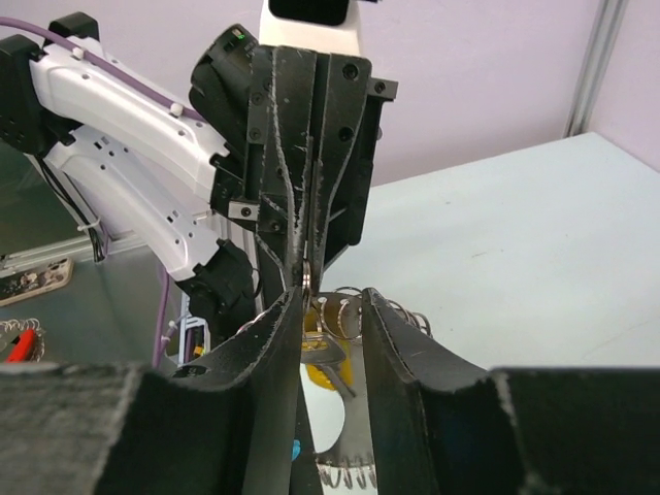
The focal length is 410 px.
- For this image, is point column 617, row 266 less than 32 centimetres away from the camera? Return a boolean.
- False
- Which is further into the scene, point column 624, row 301 or point column 390, row 66?
- Point column 390, row 66.
- What's the depth to point column 392, row 66? No need to be exact. Don't use digits.
- Seventy-two centimetres.
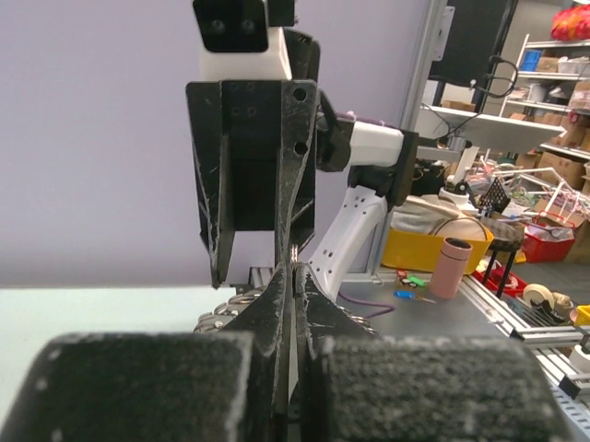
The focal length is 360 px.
- For this image, is point column 331, row 52 less than 30 centimetres away from the camera? Return a boolean.
- False
- Which is further into the scene, point column 182, row 339 or point column 190, row 138?
- Point column 190, row 138.
- What's the depth to point column 431, row 113? No need to be exact. Don't use digits.
- Ninety centimetres.
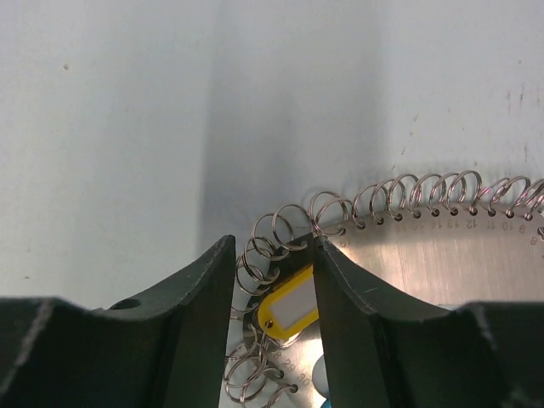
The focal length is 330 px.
- For this image, is point column 450, row 43 less than 10 centimetres away from the camera? Return a boolean.
- False
- Which is further into the scene, point column 315, row 269 or point column 97, row 158?
- Point column 97, row 158.
- What's the depth to point column 403, row 59? No need to be exact. Don't use digits.
- Eighteen centimetres.
